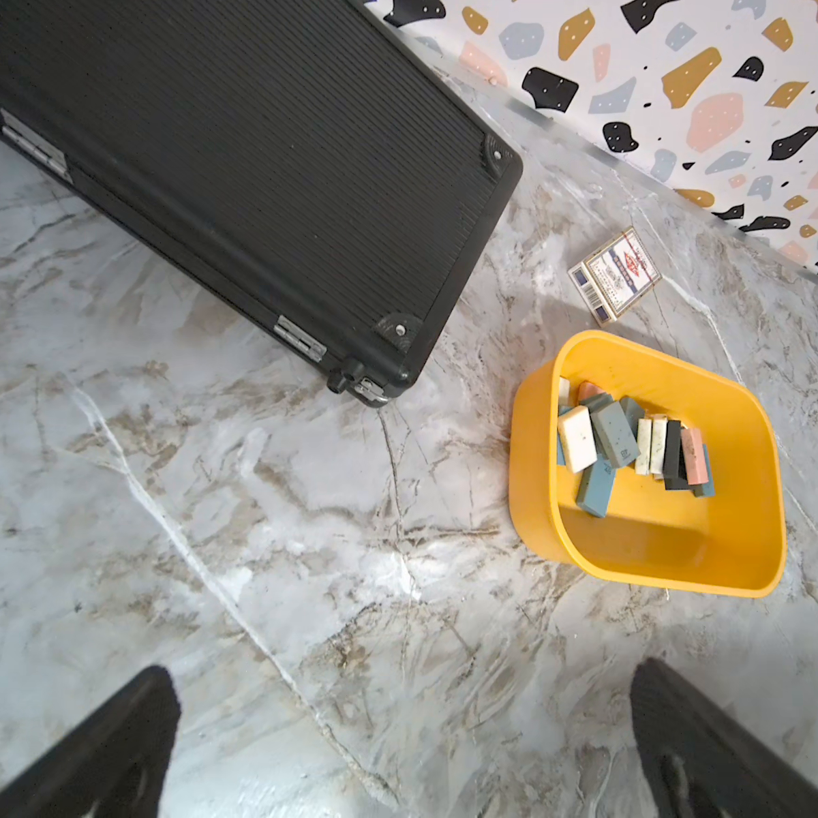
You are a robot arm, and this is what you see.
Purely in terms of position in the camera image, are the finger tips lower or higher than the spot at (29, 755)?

Higher.

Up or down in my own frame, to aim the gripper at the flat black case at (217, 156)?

Up.

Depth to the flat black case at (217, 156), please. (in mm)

249 mm.

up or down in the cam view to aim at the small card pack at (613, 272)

Up.

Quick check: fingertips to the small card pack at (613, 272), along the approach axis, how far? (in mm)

373 mm.

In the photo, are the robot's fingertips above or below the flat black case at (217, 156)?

Below.

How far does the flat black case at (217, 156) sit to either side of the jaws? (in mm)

101 mm to the left.

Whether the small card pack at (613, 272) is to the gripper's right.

Yes.

